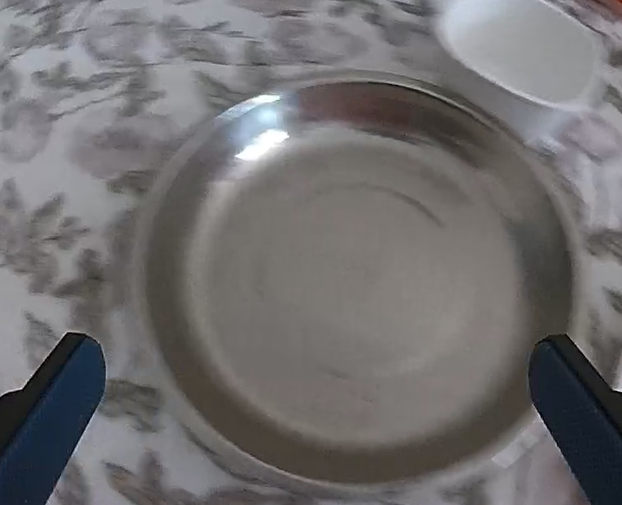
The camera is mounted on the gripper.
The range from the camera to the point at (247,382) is 246 millimeters.
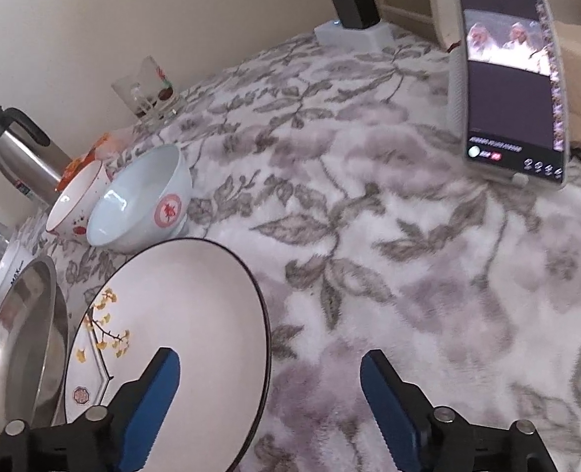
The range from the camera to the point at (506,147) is 154 millimeters.
